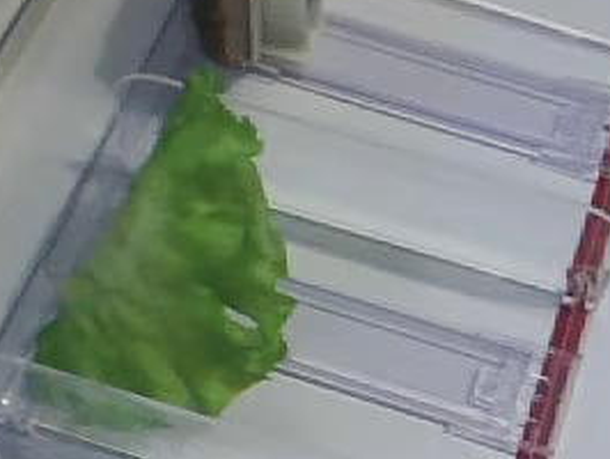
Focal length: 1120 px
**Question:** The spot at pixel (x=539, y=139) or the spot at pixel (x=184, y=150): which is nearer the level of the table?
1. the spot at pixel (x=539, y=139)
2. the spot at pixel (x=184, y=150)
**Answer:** 1

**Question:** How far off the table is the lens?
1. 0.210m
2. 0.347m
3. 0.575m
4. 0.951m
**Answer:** 2

